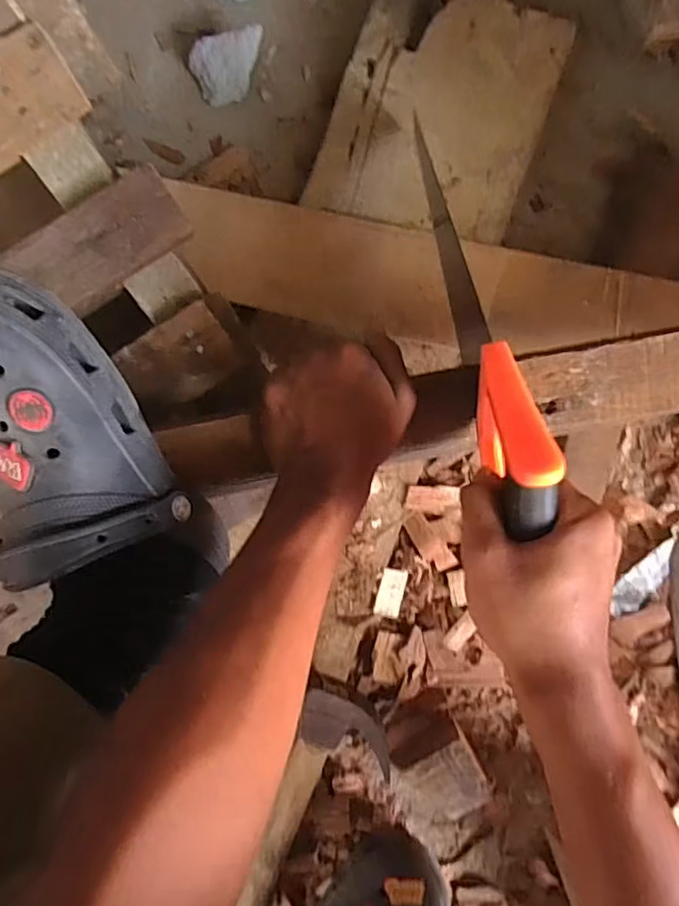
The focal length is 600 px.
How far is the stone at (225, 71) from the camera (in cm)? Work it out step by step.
Edge pixels: (226, 31), (225, 106)
Actual size ≈ 7.3 cm
Size in the image = √((226 - 225)² + (106 - 31)²) = 75 px
Depth = focal length × actual size / size in the image = 600 × 7.3 / 75 = 58.4 cm
